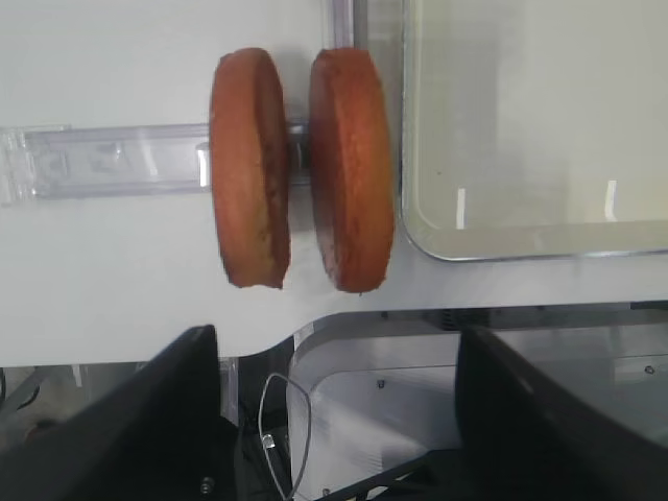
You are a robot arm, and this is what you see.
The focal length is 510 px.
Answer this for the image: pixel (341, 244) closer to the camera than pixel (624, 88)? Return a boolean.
true
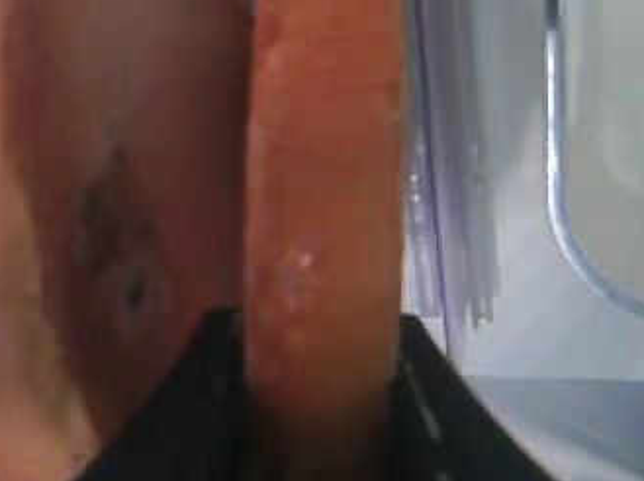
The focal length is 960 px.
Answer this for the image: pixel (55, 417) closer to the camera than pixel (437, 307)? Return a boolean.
true
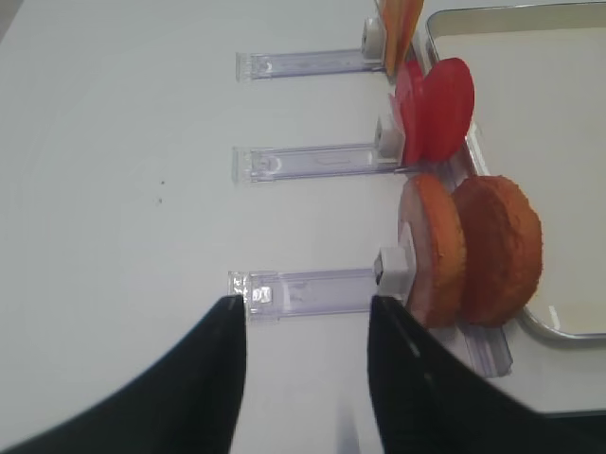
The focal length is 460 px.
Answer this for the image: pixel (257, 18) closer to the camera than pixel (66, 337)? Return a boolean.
false
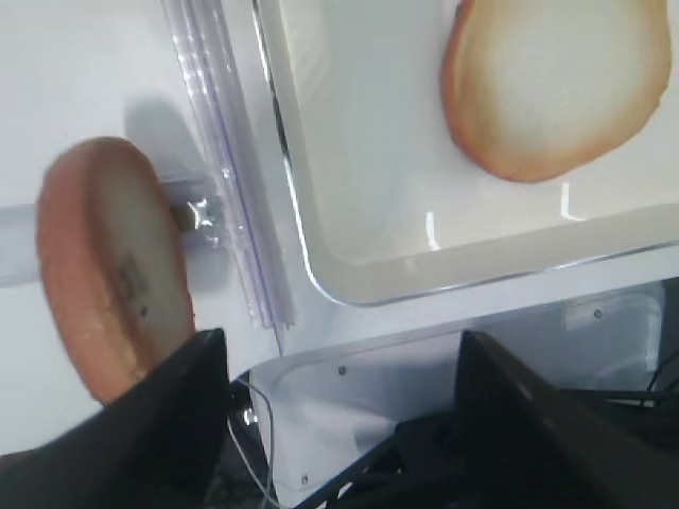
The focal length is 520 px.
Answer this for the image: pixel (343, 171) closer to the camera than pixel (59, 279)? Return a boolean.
false
